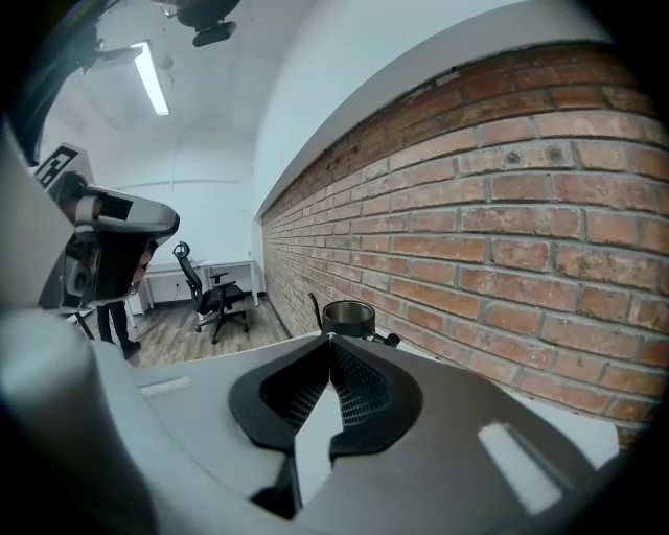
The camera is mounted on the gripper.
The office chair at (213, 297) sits 58.4 inches from the camera.
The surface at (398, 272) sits 16.0 inches from the camera.
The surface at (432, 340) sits 12.8 inches from the camera.
